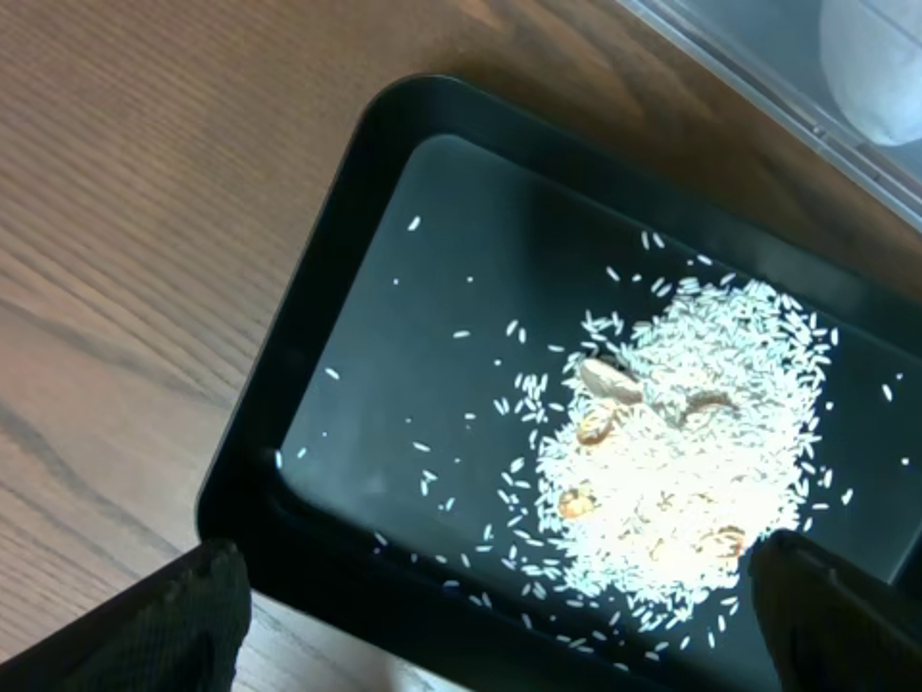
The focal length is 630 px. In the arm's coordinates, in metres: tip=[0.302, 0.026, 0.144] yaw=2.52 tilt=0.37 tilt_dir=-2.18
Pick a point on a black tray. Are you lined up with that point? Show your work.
Black tray: pixel (534, 210)
Spot straight below the gripper: (493, 399)
Error right in the picture ≈ 0.015 m
Error up in the picture ≈ 0.073 m
Picture right, in the arm's axes = (cos(yaw), sin(yaw)) = (cos(2.52), sin(2.52)) = (-0.813, 0.582)
Picture up, in the arm's axes = (-sin(yaw), cos(yaw)) = (-0.582, -0.813)
Move = error right × picture right + error up × picture up = 0.015 × (-0.813, 0.582) + 0.073 × (-0.582, -0.813) = (-0.055, -0.051) m
Goal = tip + move = (0.302, 0.026) + (-0.055, -0.051) = (0.247, -0.025) m
Distance to move = √((-0.055)² + (-0.051)²) = 0.075 m
Lined up (within 0.02 m)? 0.075 ≥ 0.02, so no
